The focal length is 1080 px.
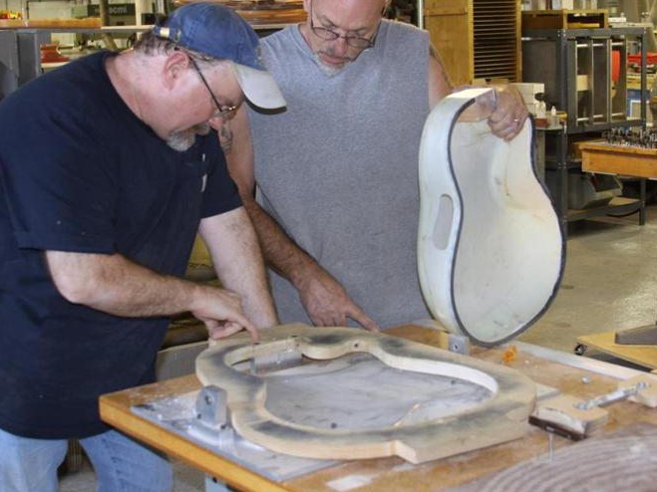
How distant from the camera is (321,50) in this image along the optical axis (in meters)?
2.04

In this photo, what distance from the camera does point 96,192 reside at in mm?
1553

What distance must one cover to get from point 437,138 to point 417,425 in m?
0.47

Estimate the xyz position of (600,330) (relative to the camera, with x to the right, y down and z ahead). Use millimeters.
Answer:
(1148, 355, 4525)

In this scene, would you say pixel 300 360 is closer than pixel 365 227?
Yes

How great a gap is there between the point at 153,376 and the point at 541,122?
163 inches

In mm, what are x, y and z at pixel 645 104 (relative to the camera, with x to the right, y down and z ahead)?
(1969, -882, 6632)

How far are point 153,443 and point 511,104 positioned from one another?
0.74m

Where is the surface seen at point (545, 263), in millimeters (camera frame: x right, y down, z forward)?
(341, 27, 1681)

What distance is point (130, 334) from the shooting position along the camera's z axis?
173 centimetres

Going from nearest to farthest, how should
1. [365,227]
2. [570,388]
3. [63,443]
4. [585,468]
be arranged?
[585,468], [570,388], [63,443], [365,227]

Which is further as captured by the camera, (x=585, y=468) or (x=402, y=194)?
(x=402, y=194)

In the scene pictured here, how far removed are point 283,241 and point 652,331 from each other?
7.63 feet

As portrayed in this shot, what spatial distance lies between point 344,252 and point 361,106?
0.29m

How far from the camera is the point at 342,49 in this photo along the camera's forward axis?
6.60 ft

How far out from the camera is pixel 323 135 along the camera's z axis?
2.07 metres

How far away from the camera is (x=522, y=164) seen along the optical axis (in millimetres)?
1675

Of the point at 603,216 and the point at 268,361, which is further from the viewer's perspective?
the point at 603,216

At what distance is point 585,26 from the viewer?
6.27m

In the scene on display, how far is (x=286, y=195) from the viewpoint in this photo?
2090mm

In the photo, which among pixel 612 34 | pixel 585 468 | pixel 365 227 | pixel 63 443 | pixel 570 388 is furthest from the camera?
pixel 612 34

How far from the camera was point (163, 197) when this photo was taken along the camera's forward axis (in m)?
1.71

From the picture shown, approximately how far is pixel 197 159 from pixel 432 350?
20.0 inches
